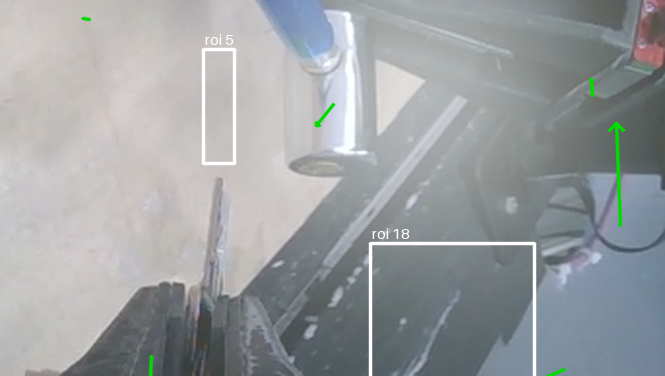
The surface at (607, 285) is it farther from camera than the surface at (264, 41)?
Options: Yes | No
Yes
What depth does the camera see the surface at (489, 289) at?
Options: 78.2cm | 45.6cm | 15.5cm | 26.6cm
45.6cm
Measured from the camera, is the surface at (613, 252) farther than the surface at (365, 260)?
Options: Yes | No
Yes
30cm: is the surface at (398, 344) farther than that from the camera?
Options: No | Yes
Yes
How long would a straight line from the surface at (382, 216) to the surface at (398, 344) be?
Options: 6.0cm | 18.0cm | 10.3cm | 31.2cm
6.0cm
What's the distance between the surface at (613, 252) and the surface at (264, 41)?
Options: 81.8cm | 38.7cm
38.7cm
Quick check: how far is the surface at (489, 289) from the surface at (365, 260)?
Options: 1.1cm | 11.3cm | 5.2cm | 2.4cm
11.3cm
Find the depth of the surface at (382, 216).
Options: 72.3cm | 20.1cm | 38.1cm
38.1cm
